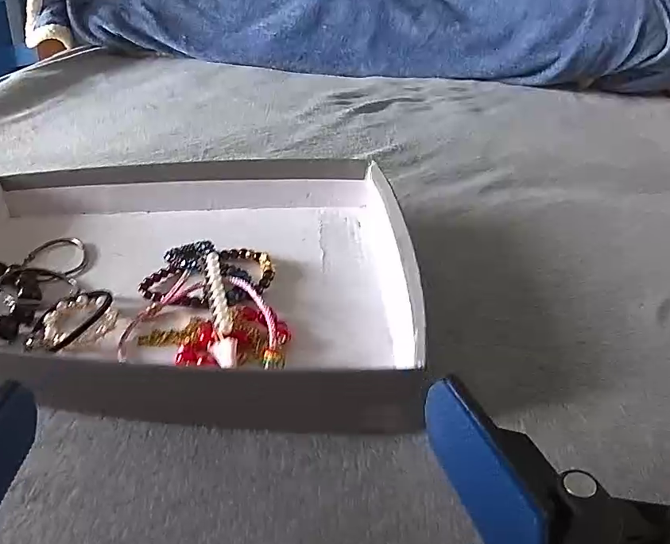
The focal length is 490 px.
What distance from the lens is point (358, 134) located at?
18.90 inches

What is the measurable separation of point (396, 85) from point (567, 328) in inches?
22.02

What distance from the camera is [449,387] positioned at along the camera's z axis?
11.1 cm

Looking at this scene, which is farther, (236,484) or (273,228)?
(273,228)

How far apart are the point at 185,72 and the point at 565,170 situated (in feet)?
2.086

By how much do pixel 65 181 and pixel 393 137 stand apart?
31.1cm

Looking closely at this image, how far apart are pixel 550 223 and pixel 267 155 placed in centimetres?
25.4

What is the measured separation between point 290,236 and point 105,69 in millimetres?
714

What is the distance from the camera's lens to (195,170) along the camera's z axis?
322 millimetres

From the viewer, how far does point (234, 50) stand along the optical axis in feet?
2.763

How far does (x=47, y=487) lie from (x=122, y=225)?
207 mm

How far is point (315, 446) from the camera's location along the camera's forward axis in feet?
0.602

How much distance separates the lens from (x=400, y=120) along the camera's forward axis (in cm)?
52.9

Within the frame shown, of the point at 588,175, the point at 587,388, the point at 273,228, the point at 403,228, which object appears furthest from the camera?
the point at 588,175

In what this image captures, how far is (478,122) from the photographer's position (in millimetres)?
545

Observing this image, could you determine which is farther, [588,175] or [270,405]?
[588,175]

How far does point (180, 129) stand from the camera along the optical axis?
487 mm

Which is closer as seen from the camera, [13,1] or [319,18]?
[319,18]

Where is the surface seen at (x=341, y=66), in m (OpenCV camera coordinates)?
(0.023, -0.365, 0.825)

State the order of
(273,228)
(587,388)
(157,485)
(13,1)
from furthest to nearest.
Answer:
(13,1), (273,228), (587,388), (157,485)

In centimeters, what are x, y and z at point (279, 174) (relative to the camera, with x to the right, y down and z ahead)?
(-3.7, -6.6, 32.6)

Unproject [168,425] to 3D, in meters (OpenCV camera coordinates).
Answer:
(-0.066, 0.064, 0.185)

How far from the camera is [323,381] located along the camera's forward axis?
6.61 inches
